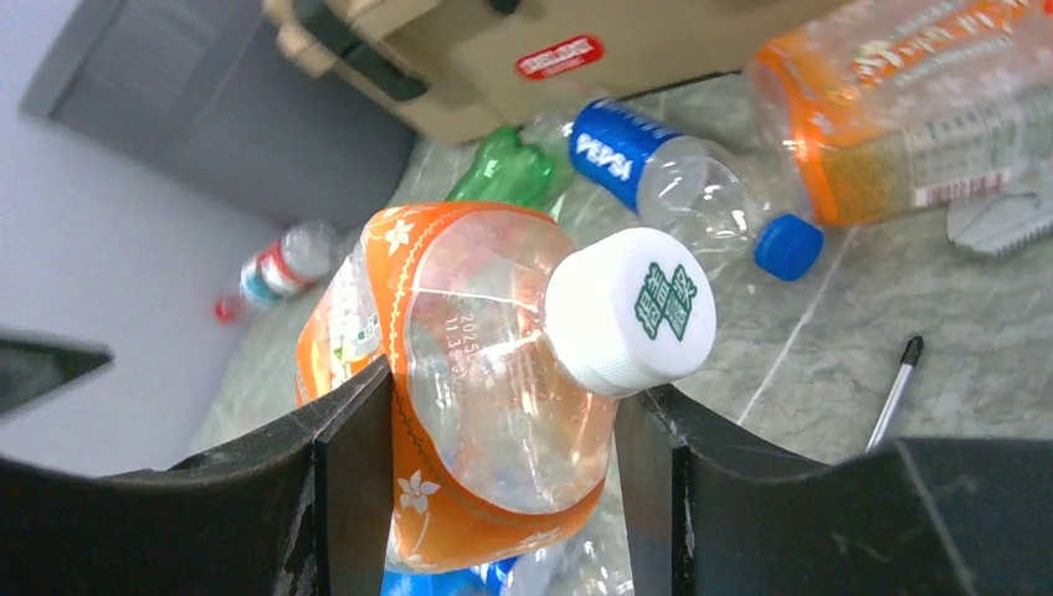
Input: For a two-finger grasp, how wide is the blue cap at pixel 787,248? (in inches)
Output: 1.2 in
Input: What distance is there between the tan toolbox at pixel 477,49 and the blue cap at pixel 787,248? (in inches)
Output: 10.8 in
